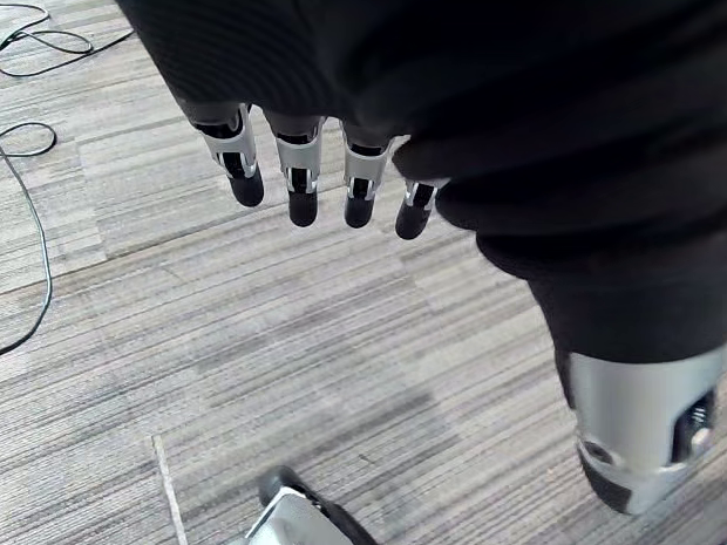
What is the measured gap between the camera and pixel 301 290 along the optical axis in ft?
1.858

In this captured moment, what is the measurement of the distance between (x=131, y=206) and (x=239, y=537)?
1.808 ft

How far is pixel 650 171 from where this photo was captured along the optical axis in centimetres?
8.3

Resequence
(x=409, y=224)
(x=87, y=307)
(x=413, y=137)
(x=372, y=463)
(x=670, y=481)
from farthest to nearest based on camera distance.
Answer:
(x=87, y=307), (x=372, y=463), (x=409, y=224), (x=670, y=481), (x=413, y=137)

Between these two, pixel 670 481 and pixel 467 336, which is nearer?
pixel 670 481

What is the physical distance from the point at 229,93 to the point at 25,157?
0.881 meters

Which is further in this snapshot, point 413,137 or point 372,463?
point 372,463

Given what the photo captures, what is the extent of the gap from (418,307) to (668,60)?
0.481m

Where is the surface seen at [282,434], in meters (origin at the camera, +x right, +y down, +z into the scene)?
(-0.107, 0.214, 0.465)

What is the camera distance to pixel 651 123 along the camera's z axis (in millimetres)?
78

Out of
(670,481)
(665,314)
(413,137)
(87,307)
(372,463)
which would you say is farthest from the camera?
(87,307)

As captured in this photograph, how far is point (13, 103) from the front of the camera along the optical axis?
30.01 inches

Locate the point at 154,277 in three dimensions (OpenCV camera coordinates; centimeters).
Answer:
(-33.6, 0.8, 58.6)

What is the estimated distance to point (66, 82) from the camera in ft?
2.606

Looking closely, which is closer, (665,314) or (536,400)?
(665,314)

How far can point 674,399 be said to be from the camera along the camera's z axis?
0.123 m

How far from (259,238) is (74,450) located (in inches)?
15.12

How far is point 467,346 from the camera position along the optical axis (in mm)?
509

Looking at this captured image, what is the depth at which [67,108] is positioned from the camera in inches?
29.91

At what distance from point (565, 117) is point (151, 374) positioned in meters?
0.582

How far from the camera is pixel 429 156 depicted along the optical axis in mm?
66

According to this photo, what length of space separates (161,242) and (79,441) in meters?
0.309

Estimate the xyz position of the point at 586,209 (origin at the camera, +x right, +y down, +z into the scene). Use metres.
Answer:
(0.059, -0.017, 0.093)
